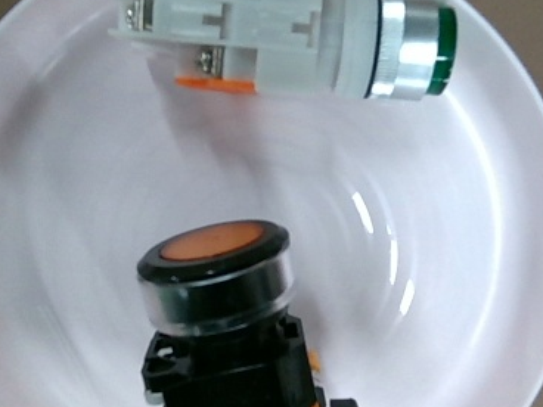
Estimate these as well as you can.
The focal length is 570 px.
Operator: Is the green-and-white switch located at (297, 25) or the surface at (480, 320) the nearer one?
Robot: green-and-white switch located at (297, 25)
Operator: distance camera the plate located at (472, 291)
(Unit: millimetres) Roughly is fine. Number only.
Robot: 172
Operator: Tell me: the surface at (524, 350) or the orange switch located at (217, 269), which is nearer the camera?
Robot: orange switch located at (217, 269)
